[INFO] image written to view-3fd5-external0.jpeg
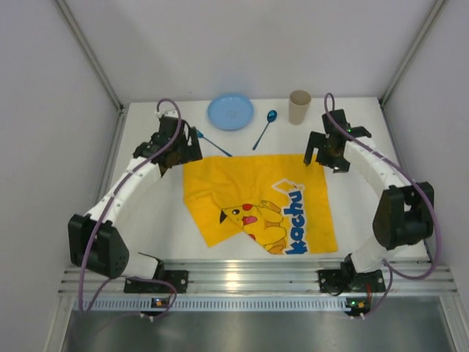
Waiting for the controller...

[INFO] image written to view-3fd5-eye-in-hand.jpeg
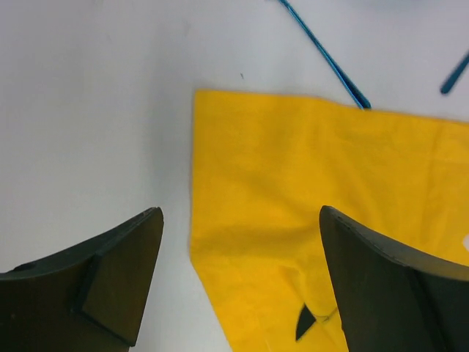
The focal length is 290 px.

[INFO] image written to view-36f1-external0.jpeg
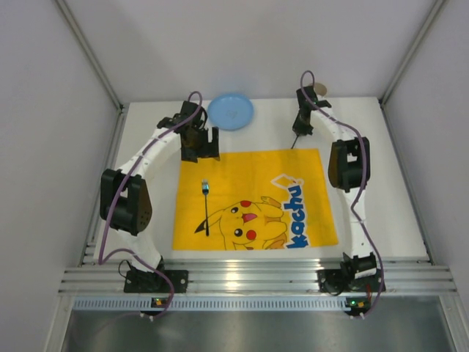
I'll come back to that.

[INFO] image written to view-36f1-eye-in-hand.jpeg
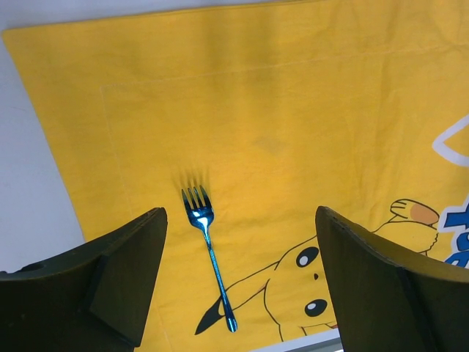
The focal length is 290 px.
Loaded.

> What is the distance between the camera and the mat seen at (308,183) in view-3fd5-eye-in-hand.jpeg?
It's 0.316 metres away.
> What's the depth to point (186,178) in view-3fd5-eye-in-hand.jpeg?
I'd say 0.305 metres.
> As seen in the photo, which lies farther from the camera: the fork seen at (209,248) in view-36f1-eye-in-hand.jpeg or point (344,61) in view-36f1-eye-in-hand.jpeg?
The fork seen at (209,248) in view-36f1-eye-in-hand.jpeg sits farther back.
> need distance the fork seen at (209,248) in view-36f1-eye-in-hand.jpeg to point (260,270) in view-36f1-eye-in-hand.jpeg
Straight line: 0.066 metres.
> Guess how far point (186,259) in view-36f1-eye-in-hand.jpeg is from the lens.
The camera is 0.285 metres from point (186,259) in view-36f1-eye-in-hand.jpeg.
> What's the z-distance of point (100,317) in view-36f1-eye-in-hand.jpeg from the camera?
Approximately 0.081 metres.
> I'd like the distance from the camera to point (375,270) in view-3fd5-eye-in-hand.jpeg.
About 0.086 metres.
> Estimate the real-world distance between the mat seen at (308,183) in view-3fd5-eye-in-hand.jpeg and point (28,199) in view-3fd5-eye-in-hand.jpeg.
About 0.296 metres apart.
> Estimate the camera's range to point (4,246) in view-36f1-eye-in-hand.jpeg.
Maybe 0.241 metres.
